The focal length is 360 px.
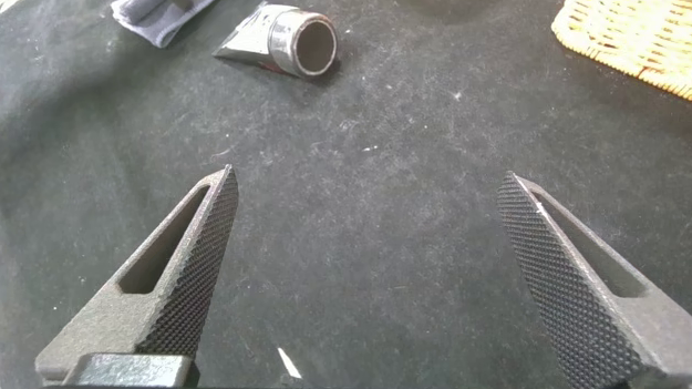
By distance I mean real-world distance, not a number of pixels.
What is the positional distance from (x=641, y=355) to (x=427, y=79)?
229 mm

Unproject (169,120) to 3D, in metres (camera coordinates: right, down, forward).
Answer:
(-0.164, -0.069, 0.333)

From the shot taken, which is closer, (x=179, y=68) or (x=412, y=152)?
(x=412, y=152)

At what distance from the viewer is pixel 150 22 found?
0.381 meters

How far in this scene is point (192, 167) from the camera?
29.8cm

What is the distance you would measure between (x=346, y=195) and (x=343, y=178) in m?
0.013

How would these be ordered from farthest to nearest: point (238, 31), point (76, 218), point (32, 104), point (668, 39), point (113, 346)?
point (32, 104) > point (238, 31) > point (76, 218) > point (668, 39) > point (113, 346)

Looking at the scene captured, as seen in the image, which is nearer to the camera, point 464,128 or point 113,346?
point 113,346

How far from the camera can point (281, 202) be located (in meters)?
0.258

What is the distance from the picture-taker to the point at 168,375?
2.75 inches

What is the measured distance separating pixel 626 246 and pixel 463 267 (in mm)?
82

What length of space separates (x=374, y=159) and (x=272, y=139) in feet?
0.288

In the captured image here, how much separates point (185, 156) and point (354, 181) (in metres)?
0.157

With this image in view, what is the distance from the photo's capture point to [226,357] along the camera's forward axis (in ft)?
0.728

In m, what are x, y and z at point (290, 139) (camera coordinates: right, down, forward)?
(-0.043, -0.043, 0.281)

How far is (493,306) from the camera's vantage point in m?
0.191

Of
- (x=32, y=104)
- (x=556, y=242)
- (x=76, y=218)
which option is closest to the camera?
(x=556, y=242)

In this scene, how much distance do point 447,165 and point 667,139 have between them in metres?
0.120

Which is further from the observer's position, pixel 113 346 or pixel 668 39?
pixel 668 39

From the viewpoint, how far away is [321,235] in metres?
0.238

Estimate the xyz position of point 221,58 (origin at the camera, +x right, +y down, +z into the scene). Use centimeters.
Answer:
(-12.1, -13.3, 34.9)

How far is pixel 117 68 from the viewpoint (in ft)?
1.290

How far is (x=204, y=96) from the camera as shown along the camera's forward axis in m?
0.333
